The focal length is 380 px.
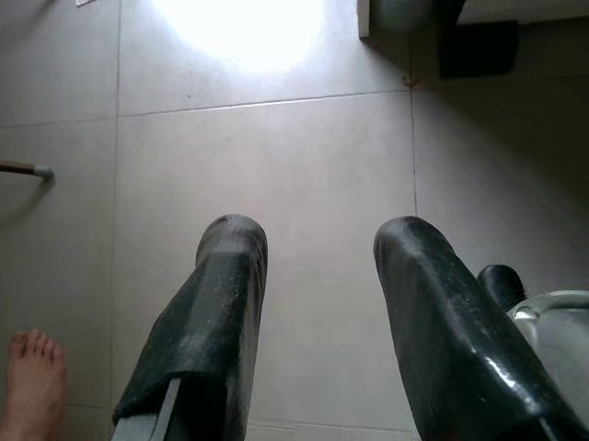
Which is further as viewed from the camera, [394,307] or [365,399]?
[365,399]

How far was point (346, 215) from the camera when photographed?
0.65 meters

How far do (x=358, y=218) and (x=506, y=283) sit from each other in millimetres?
253

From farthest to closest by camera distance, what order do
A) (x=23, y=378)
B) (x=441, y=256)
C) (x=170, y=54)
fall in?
1. (x=170, y=54)
2. (x=23, y=378)
3. (x=441, y=256)

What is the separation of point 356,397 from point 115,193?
1.972ft

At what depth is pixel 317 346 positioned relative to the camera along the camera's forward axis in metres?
0.65

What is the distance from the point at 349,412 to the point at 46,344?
22.27 inches

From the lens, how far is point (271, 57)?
69.7 centimetres

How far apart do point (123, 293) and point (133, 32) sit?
533 mm

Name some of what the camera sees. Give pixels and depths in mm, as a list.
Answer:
- floor [305, 157]: 674 mm

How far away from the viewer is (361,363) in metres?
0.63

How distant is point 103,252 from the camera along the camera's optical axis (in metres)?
0.75

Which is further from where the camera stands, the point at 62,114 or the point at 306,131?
the point at 62,114

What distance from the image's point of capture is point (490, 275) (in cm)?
59.4

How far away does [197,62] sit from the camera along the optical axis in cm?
72.5

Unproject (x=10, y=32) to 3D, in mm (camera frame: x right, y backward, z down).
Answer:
(-657, -843, -429)

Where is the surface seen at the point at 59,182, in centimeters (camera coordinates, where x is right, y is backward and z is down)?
(-51.1, -78.7, -8.1)

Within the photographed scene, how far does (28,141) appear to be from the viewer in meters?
0.81
